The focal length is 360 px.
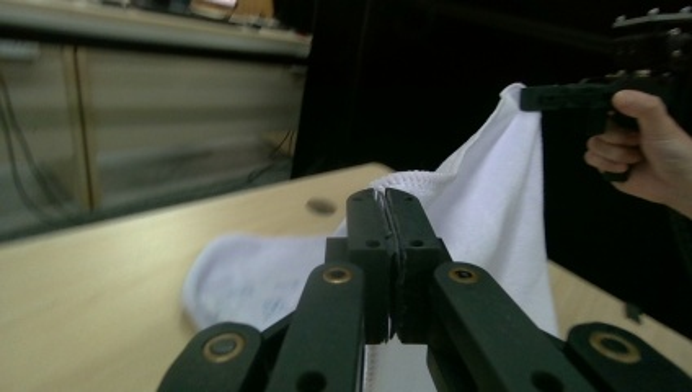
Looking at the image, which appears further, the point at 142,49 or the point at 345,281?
the point at 142,49

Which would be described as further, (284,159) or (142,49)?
(284,159)

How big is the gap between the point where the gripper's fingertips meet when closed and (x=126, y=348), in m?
0.294

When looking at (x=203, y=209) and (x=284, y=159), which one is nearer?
(x=203, y=209)

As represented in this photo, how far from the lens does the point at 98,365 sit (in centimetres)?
27.9

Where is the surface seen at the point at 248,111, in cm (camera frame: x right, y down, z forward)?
(-48.7, -42.2, 177.0)

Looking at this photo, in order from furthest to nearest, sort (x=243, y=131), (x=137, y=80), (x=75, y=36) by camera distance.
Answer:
(x=243, y=131), (x=137, y=80), (x=75, y=36)

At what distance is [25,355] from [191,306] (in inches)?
4.83

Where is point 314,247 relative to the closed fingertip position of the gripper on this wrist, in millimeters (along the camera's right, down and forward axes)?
(-53, 61, 364)

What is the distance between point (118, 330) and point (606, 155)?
50.7 cm

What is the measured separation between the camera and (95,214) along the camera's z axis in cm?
137.9

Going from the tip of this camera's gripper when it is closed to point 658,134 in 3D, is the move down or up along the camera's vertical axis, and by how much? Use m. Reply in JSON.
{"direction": "up", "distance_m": 0.065}

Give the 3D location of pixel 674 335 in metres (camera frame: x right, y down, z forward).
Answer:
(0.466, 0.197, 0.500)

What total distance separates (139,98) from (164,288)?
124.7 centimetres

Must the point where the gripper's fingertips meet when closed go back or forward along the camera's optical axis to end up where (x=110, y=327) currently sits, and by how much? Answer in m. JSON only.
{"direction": "forward", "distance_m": 0.196}

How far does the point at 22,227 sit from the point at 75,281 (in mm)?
1247

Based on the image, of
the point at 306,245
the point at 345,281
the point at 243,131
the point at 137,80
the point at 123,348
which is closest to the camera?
the point at 345,281

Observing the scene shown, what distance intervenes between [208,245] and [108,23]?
107.5 centimetres

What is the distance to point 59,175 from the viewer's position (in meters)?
1.379

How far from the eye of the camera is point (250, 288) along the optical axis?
0.387 meters

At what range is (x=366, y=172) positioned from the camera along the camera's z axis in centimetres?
74.3

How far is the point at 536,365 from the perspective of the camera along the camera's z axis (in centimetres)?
4.9

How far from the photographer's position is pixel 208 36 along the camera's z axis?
137.4cm

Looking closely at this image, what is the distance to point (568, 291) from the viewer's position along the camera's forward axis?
0.533m

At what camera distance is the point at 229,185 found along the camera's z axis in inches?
71.58

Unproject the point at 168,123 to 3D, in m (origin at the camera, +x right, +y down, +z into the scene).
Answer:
(-0.745, -0.307, 1.480)

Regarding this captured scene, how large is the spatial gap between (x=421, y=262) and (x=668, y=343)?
614 mm
